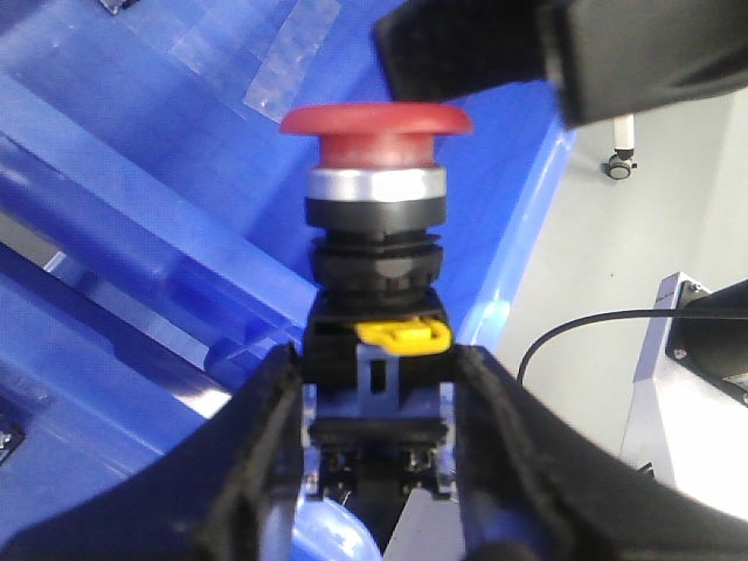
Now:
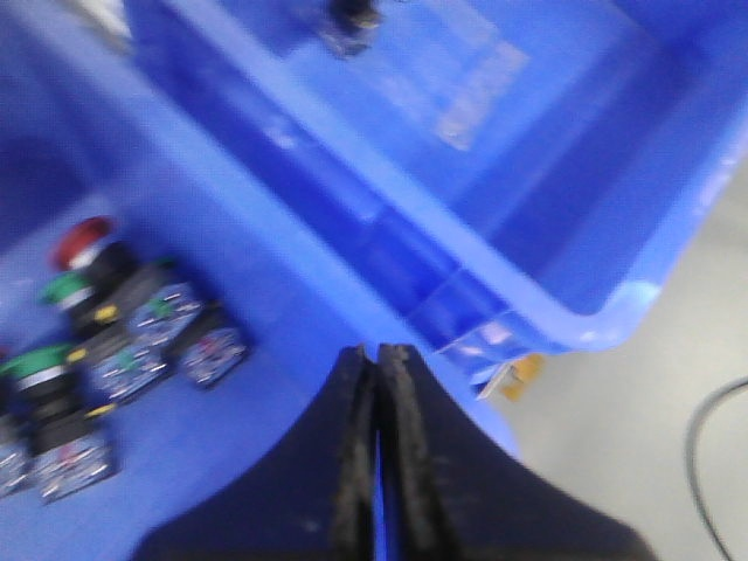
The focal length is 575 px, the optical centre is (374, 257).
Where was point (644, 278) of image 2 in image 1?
[497, 298]
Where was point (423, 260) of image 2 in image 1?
[242, 308]
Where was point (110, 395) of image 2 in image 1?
out of view
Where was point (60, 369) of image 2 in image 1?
out of view
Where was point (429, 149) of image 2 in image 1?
[239, 124]
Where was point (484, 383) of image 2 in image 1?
hidden
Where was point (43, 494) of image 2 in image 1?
out of view
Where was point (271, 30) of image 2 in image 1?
out of view
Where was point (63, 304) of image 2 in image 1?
out of view
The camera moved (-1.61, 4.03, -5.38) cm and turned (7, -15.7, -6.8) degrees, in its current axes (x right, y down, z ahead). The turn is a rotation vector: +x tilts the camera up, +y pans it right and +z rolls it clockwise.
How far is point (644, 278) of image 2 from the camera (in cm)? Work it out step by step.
Same point in image 1: (497, 298)
Lens distortion: small
Without the rotation = (497, 298) rotated by (-7, 15.7, 6.8) degrees = (670, 404)
Shift in y = 404 - 278 = 126 px
Pixels from centre = 404 - 257 = 147 px
Depth = (focal length · move down - pixels from centre · move ahead) / shift = (575 · 4.03 - 147 · (-5.38)) / 126 = (2317.25 - (-790.86)) / 126 = 3108.11 / 126 = 24.7 cm
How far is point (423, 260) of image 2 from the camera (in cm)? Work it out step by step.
Same point in image 1: (242, 308)
Lens distortion: small
Without the rotation = (242, 308) rotated by (-7, 15.7, 6.8) degrees = (392, 371)
Shift in y = 371 - 260 = 111 px
Pixels from centre = 371 - 257 = 114 px
Depth = (focal length · move down - pixels from centre · move ahead) / shift = (575 · 4.03 - 114 · (-5.38)) / 111 = (2317.25 - (-613.32)) / 111 = 2930.57 / 111 = 26.4 cm
